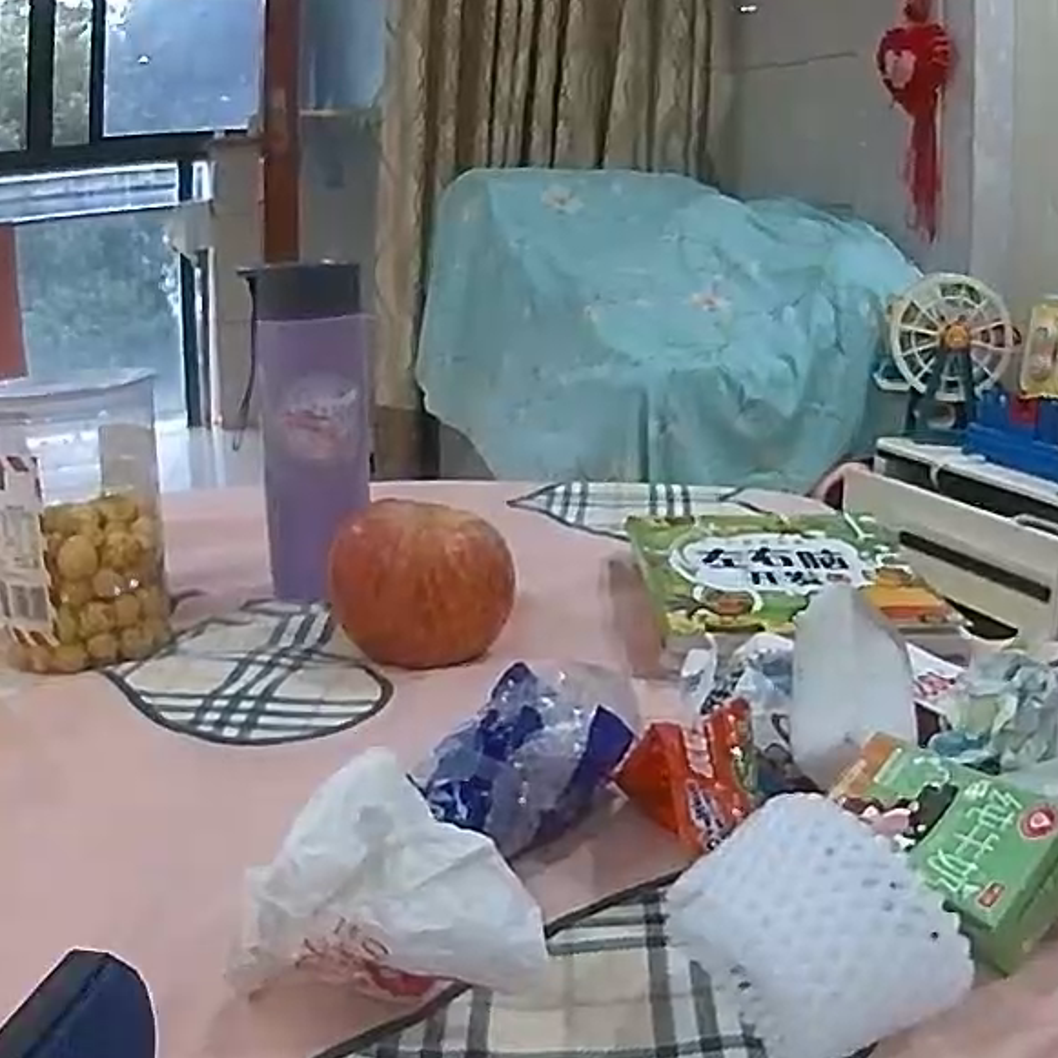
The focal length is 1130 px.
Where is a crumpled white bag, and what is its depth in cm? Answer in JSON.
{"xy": [392, 884], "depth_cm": 28.4}
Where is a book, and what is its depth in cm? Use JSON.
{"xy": [780, 569], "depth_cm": 61.5}
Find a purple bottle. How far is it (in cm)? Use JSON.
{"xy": [308, 430], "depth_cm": 60.4}
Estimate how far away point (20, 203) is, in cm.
339.2
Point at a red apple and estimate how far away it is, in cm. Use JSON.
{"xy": [421, 583], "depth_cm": 52.6}
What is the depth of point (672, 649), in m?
0.54
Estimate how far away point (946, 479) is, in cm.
194.9
